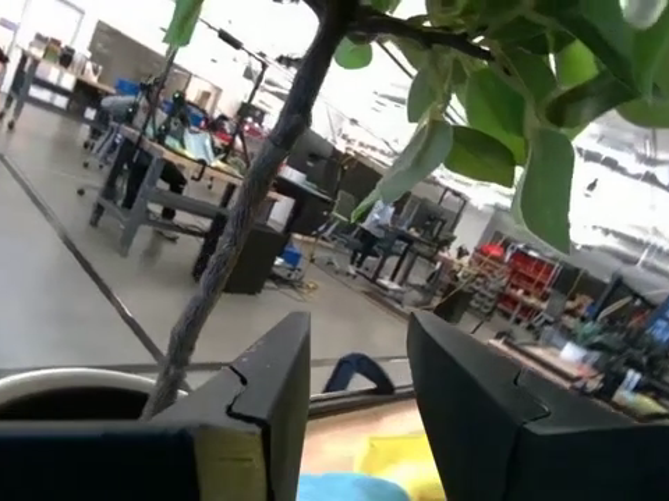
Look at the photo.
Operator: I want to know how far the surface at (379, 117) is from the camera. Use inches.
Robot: Roughly 173.7 in.
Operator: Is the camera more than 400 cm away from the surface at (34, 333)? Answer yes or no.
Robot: No.
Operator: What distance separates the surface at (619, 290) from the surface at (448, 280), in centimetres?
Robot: Roughly 295.9 cm.
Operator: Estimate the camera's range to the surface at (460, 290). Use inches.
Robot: Roughly 208.9 in.
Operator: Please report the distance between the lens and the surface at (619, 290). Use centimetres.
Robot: Roughly 241.8 cm.
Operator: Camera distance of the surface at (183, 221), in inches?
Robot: Roughly 158.0 in.
